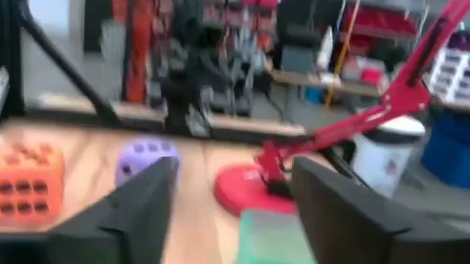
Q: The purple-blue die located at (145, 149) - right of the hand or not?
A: no
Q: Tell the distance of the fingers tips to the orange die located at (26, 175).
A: 35.0 centimeters
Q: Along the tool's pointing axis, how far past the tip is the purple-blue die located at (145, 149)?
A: 32.4 centimeters
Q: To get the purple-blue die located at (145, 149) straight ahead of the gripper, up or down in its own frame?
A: down
